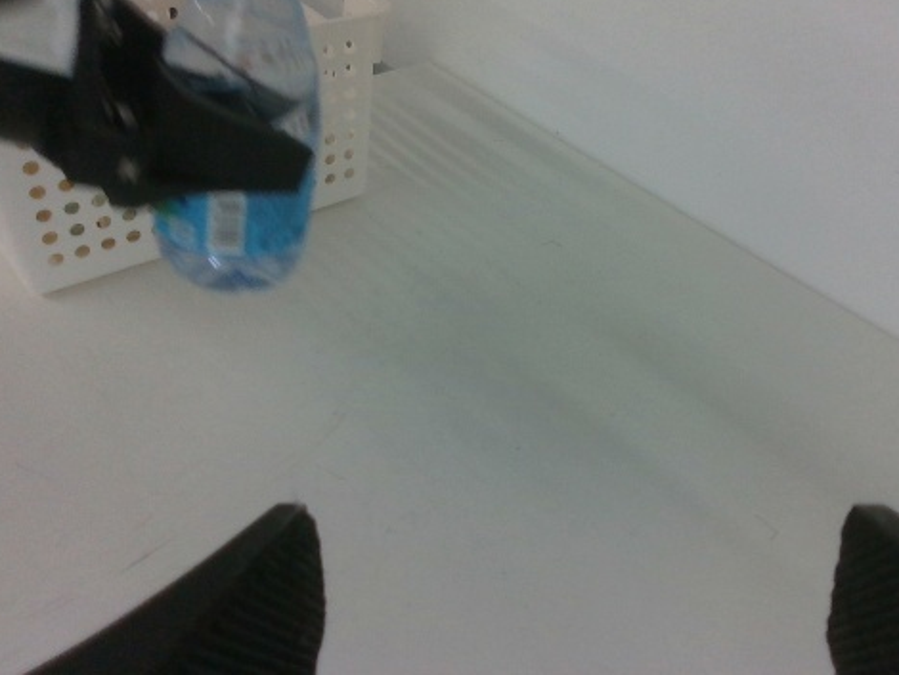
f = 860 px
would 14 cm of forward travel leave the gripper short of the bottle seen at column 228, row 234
Yes.

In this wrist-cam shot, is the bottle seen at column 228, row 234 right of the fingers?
No.

